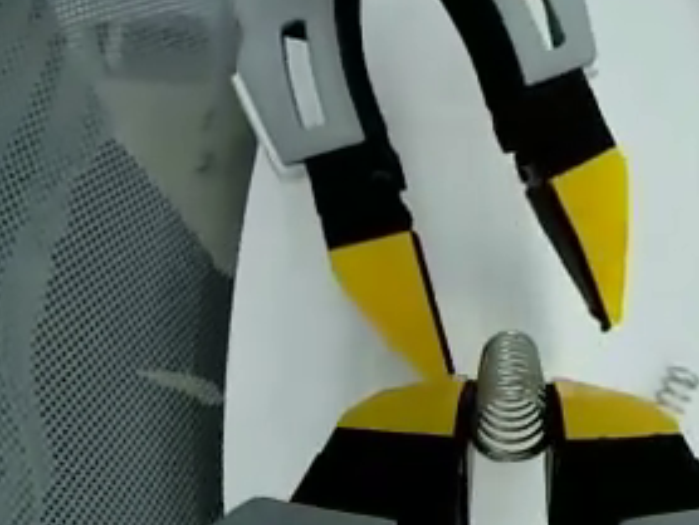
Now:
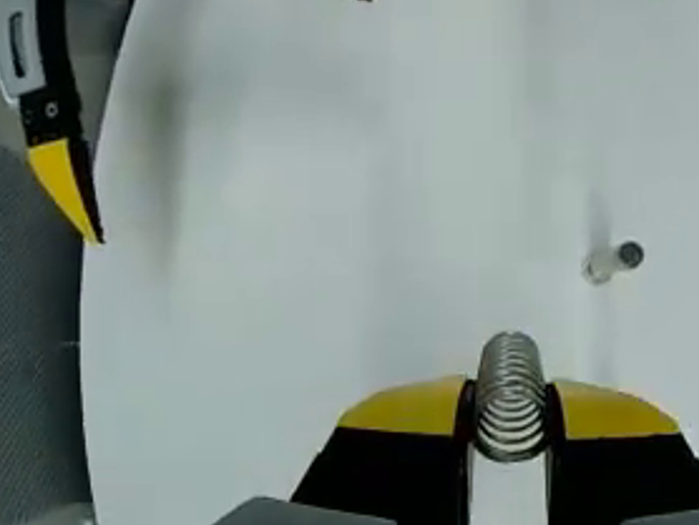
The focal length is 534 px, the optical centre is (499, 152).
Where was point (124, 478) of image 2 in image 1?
hidden
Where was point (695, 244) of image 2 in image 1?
out of view
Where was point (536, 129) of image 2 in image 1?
out of view
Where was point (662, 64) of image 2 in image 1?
out of view
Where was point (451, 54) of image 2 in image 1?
[650, 47]
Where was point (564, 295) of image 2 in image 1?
out of view
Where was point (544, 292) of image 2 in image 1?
out of view
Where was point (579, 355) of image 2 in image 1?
out of view
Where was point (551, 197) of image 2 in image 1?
out of view
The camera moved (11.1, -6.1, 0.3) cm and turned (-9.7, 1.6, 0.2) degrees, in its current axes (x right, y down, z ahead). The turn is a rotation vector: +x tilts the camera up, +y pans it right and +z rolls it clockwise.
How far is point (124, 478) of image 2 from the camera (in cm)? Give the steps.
Same point in image 1: hidden, so can't triangulate
Depth by eye ~ 20.5 cm
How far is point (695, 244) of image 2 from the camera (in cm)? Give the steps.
Same point in image 1: out of view, so can't triangulate
Depth by eye ~ 27.1 cm
